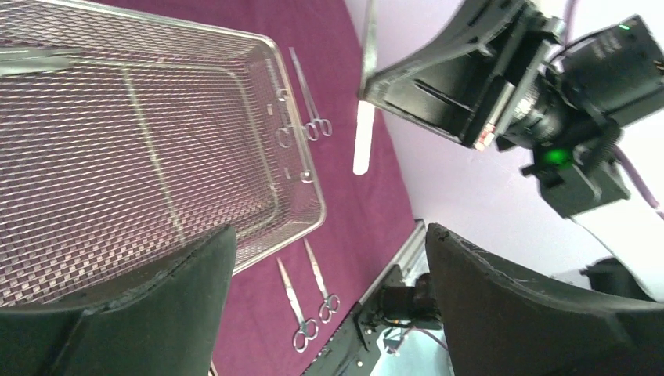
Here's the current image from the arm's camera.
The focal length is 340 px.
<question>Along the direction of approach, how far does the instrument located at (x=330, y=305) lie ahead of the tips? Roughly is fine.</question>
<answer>~12 centimetres</answer>
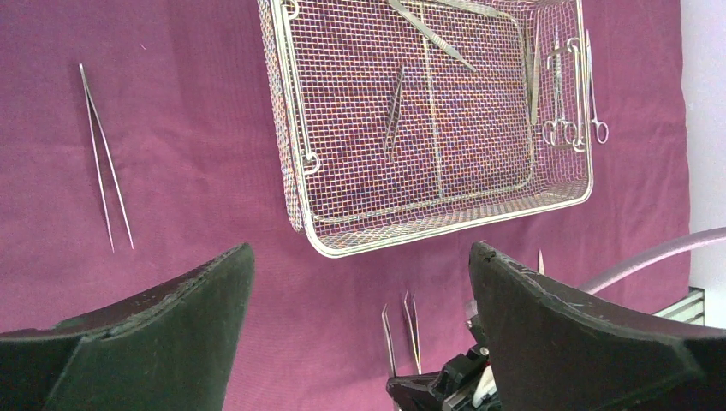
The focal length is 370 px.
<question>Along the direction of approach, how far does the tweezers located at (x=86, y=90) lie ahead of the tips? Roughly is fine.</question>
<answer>~14 centimetres</answer>
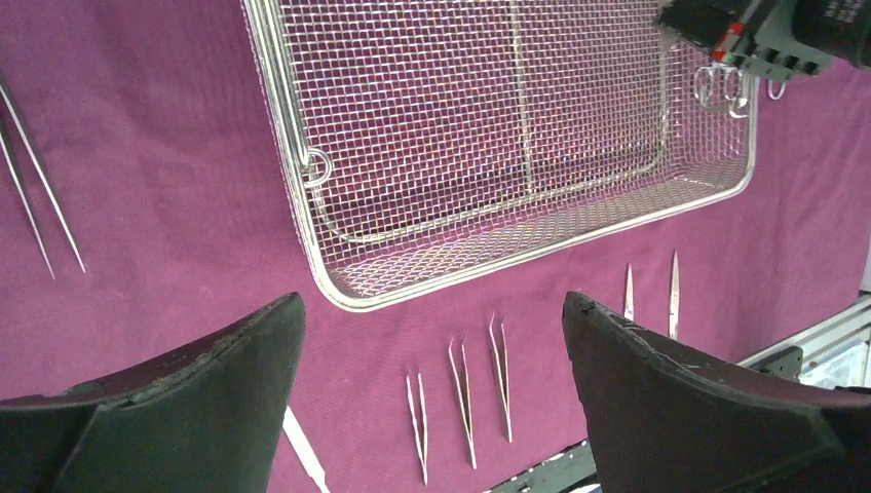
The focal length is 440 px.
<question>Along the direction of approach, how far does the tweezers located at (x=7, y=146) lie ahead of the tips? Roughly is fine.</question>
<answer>~8 centimetres</answer>
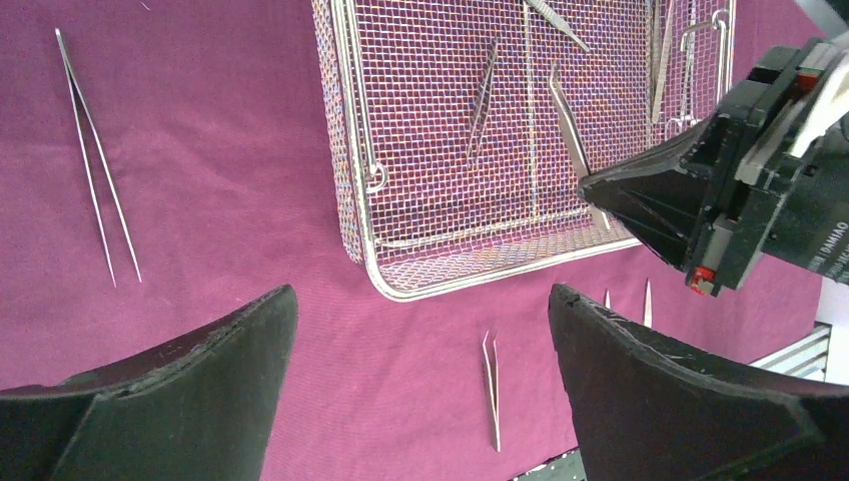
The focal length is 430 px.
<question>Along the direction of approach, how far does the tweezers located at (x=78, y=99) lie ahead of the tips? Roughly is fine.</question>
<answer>~12 centimetres</answer>
